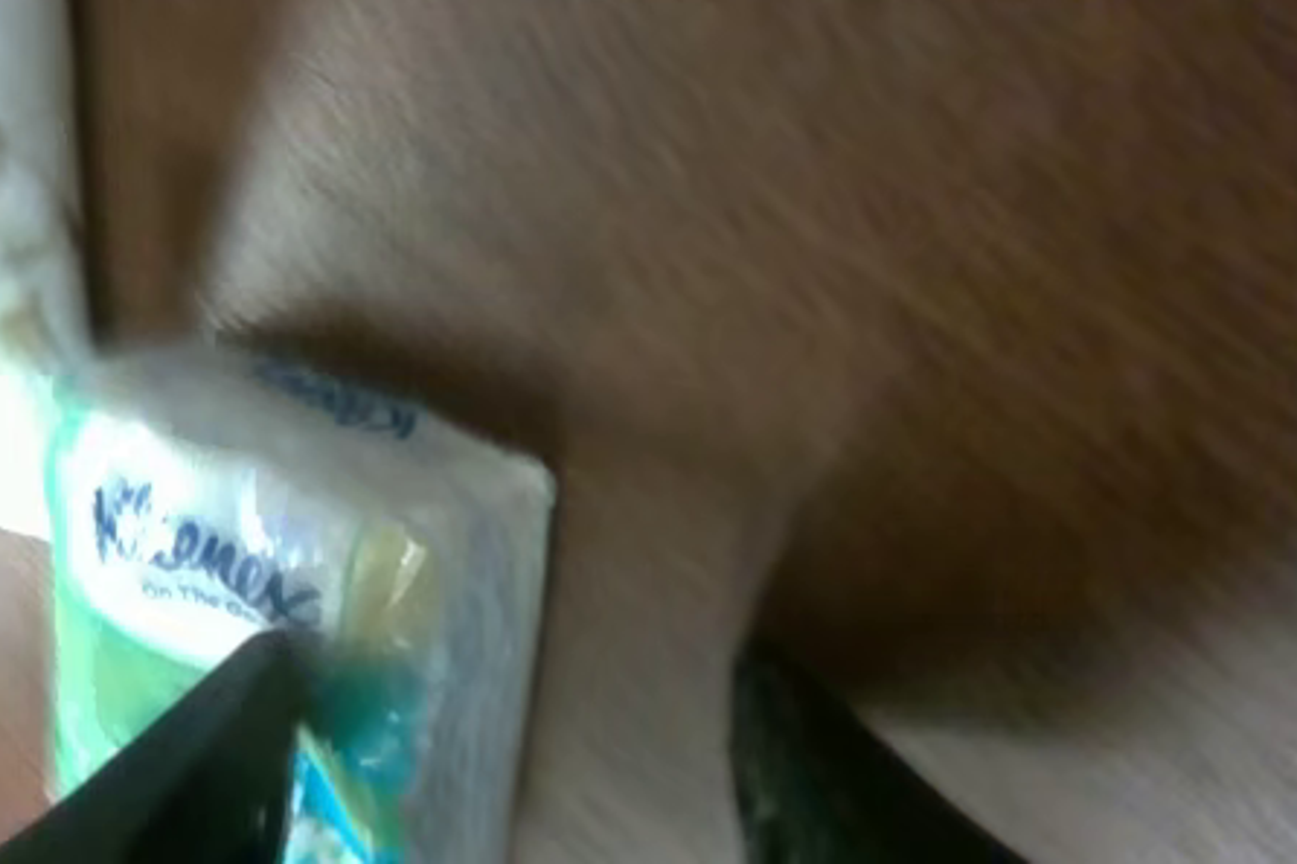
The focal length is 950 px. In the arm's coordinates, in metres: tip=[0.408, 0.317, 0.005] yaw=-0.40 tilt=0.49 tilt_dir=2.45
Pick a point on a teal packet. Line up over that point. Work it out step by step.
Teal packet: at (271, 501)
Spot straight below the gripper: (510, 683)
Gap right in the picture ≈ -0.017 m
Gap up in the picture ≈ 0.022 m
Picture right, in the arm's axes = (cos(yaw), sin(yaw)) = (cos(-0.40), sin(-0.40)) = (0.921, -0.389)
Picture up, in the arm's axes = (-sin(yaw), cos(yaw)) = (0.389, 0.921)
Move = gap right × picture right + gap up × picture up = -0.017 × (0.921, -0.389) + 0.022 × (0.389, 0.921) = (-0.007, 0.027) m
Target = tip + move = (0.408, 0.317) + (-0.007, 0.027) = (0.401, 0.344) m
Length of the move = √((-0.007)² + 0.027²) = 0.028 m
Lined up before the move (within 0.02 m)? 0.028 ≥ 0.02, so no
